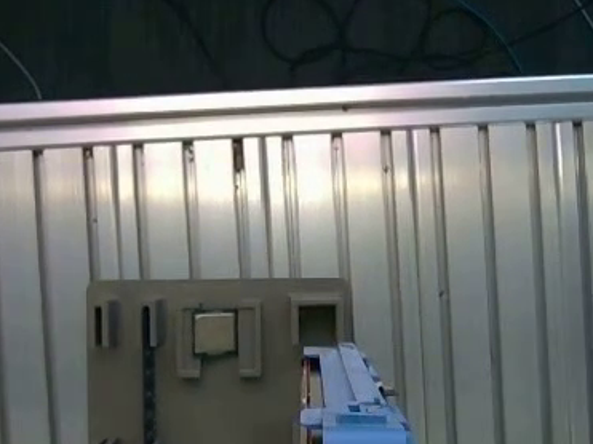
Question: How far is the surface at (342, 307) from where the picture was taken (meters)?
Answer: 0.492m.

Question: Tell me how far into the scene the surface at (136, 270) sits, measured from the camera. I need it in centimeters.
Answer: 51.0cm.

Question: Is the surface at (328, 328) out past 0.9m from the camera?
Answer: No.

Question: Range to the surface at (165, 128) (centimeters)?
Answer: 51.5cm.

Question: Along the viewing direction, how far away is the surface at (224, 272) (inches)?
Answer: 20.1in.

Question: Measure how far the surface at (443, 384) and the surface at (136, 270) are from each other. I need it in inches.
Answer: 10.4in.

